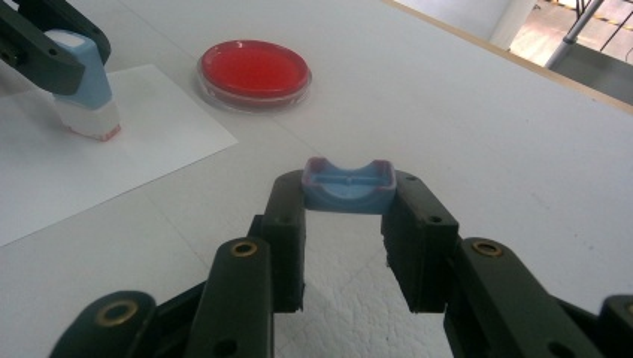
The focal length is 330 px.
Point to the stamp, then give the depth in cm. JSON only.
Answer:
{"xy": [84, 82], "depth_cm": 15.0}

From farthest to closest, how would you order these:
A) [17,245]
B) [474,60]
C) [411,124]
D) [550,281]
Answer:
[474,60] > [411,124] > [550,281] > [17,245]

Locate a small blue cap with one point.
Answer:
(347,185)

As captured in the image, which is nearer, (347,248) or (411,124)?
(347,248)

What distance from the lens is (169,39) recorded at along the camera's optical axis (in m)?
0.265

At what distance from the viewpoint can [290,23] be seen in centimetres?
33.1

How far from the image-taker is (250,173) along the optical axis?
0.177 metres

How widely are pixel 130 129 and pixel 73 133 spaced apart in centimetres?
2.8

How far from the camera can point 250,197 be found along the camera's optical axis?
166mm

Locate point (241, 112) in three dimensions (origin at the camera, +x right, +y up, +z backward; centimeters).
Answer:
(-4.9, 4.3, -21.4)

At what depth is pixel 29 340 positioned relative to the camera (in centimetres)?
10.8

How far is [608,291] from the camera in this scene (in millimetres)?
162

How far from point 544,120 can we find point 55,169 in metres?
0.348

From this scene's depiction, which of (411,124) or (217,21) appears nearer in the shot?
(411,124)

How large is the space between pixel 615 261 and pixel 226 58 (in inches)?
10.62

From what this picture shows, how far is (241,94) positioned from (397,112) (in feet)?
0.384

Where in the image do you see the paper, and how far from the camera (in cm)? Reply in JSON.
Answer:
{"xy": [112, 149], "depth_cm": 17.2}

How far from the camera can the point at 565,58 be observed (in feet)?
4.406

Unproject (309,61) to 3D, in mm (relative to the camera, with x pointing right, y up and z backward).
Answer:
(-5, 100, -278)

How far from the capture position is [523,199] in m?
0.201
